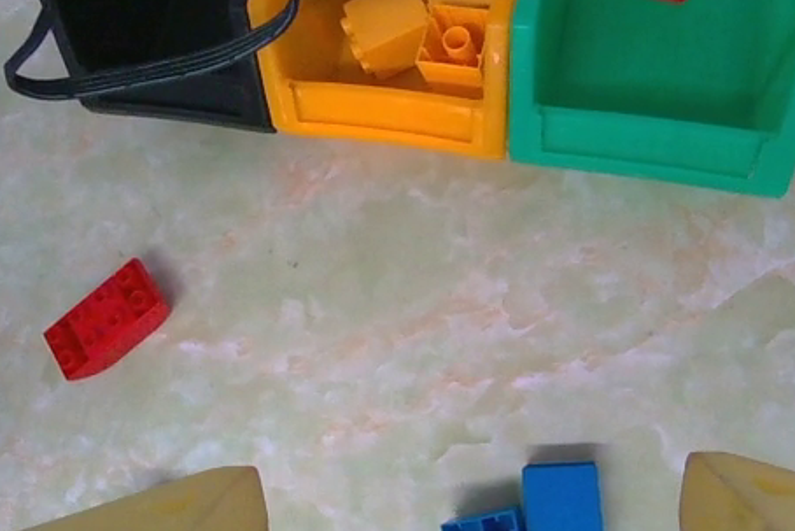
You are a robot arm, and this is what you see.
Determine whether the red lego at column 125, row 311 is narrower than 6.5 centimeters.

Yes

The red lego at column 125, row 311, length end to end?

Probably 6.3 centimeters.

